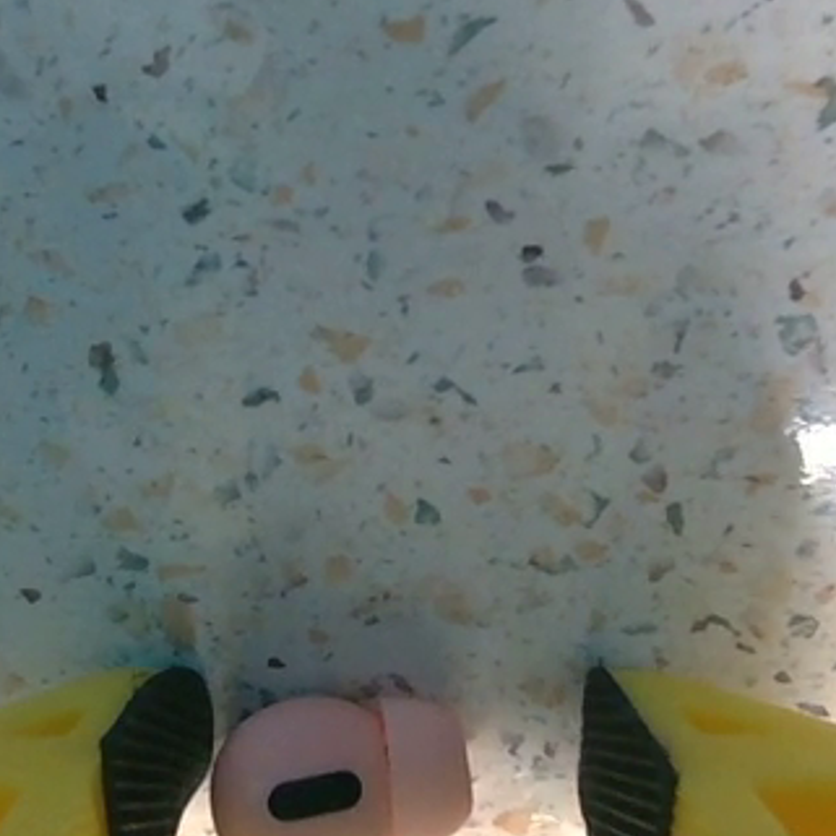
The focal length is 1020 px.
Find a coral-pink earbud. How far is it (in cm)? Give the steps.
Location: (324, 790)
Endpoints: (217, 826), (457, 826)
Apparent span = 457 − 217 = 240 px
Physical span ≈ 2.0 cm
Depth = focal length × physical span / apparent span = 1020 × 2.0 / 240 = 8.5 cm
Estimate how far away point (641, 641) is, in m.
0.089
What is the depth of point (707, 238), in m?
0.077
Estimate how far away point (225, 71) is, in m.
0.074
